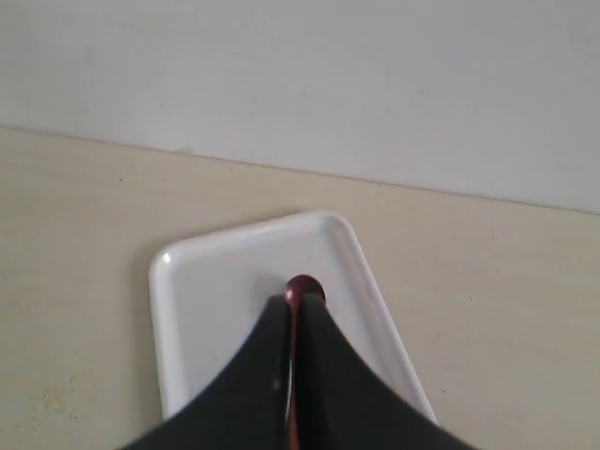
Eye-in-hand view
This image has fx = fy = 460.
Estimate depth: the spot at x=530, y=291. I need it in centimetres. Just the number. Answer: 43.5
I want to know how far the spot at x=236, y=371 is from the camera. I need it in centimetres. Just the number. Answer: 8.1
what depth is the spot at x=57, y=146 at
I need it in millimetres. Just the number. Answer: 539
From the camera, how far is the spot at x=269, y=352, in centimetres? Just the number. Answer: 8.7
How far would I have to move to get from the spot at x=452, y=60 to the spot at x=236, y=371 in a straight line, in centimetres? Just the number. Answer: 34.2
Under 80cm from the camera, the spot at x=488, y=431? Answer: Yes
